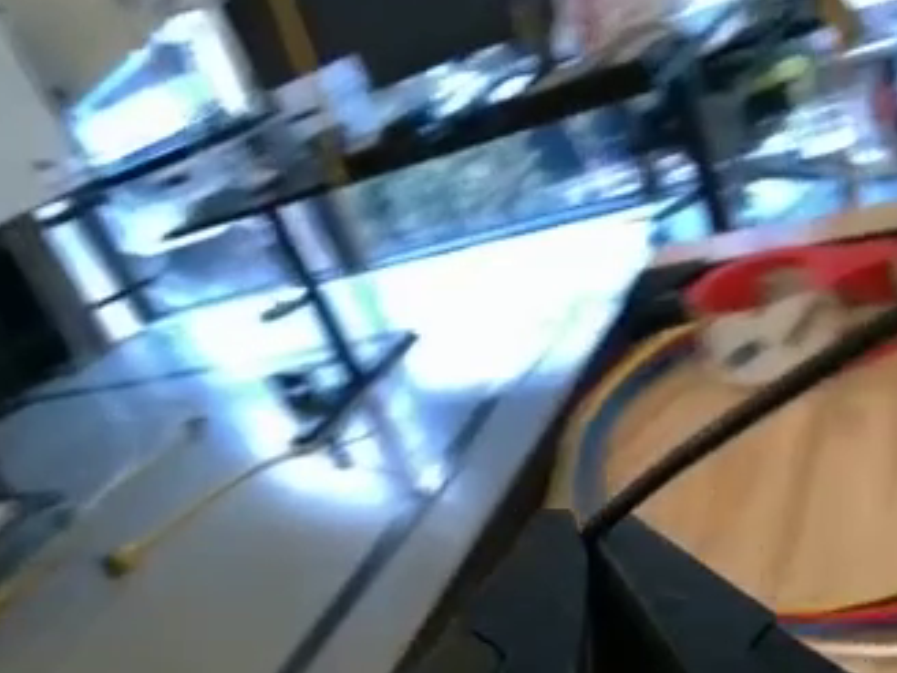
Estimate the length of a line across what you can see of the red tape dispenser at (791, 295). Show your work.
True span ≈ 12.5 cm
Edge pixels: (704, 348), (887, 238)
Span in pixels = √((887 - 704)² + (348 - 238)²) = 214 px
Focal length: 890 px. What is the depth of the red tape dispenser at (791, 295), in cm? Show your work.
Distance from the camera = focal length × true span / span in pixels = 890 × 12.5 / 214 = 52.0 cm
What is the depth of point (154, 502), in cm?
285.9
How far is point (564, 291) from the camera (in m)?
3.14
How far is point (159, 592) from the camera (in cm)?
234.0
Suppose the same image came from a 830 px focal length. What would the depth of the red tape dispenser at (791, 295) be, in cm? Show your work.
Distance from the camera = focal length × true span / span in pixels = 830 × 12.5 / 214 = 48.5 cm
